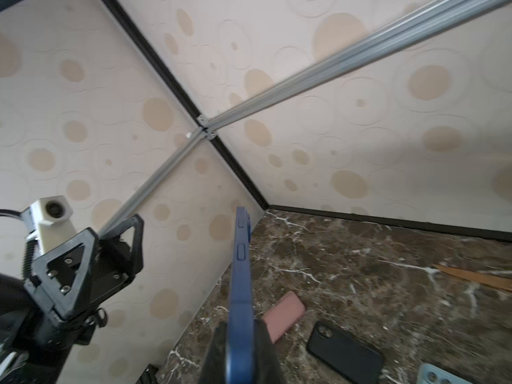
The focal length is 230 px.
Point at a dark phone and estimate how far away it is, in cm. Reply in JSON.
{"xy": [356, 361], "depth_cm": 45.6}
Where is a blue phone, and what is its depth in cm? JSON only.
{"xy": [240, 336], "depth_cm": 7.3}
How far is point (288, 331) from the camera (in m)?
0.582
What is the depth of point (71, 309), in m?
0.227
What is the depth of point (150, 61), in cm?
75.5
